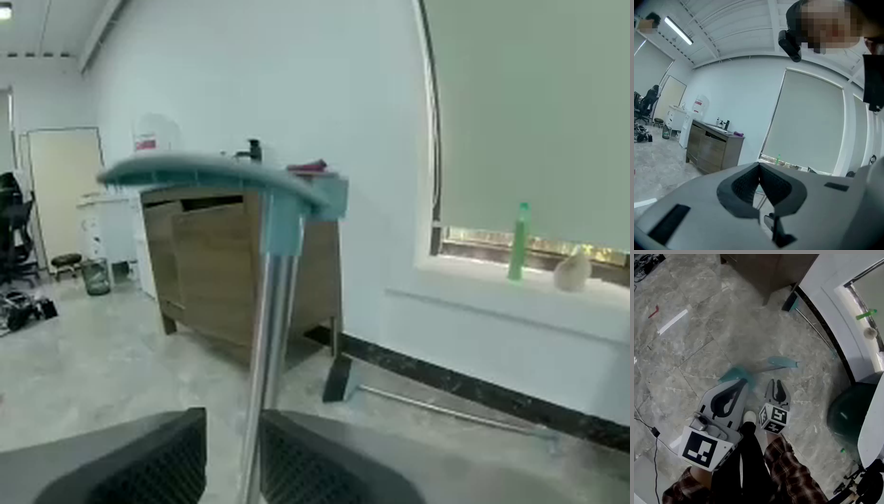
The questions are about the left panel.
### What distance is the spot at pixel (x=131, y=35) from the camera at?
~2.01 metres

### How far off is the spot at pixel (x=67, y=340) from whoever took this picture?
~1.20 metres

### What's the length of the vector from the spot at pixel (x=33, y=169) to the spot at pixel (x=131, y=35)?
~2.07 metres

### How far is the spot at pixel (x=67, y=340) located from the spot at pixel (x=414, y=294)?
~1.82 metres

